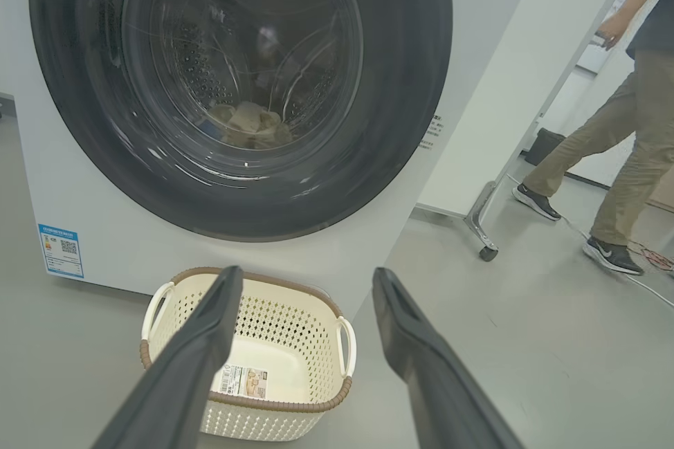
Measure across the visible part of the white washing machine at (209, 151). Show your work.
Physical span ≈ 58.1 cm
Edges: (23, 151), (441, 151)
Span in pixels = 441 - 23 = 418 px
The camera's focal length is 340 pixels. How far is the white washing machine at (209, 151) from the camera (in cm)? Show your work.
Distance from the camera = focal length · physical span / span in pixels = 340 · 58.1 / 418 = 47.3 cm
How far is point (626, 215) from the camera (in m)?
1.568
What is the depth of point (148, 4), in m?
0.381
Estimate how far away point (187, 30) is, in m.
0.416
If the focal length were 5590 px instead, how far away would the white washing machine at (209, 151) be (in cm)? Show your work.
Distance from the camera = focal length · physical span / span in pixels = 5590 · 58.1 / 418 = 777.0 cm
